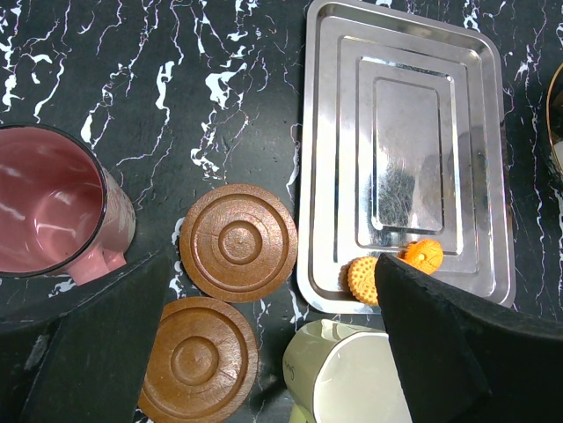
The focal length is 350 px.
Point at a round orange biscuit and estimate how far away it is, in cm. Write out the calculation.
Position in the image: (362, 269)
Edge pixels: (362, 257), (363, 302)
Size in the image = √((363 - 362)² + (302 - 257)²) = 45 px
Actual size ≈ 4.3 cm
Depth = focal length × actual size / size in the image = 350 × 4.3 / 45 = 33.4 cm
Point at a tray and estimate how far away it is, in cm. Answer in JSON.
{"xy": [403, 158], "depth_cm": 38.5}
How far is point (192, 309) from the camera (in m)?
0.301
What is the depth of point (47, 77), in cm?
31.0
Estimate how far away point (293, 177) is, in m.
0.351
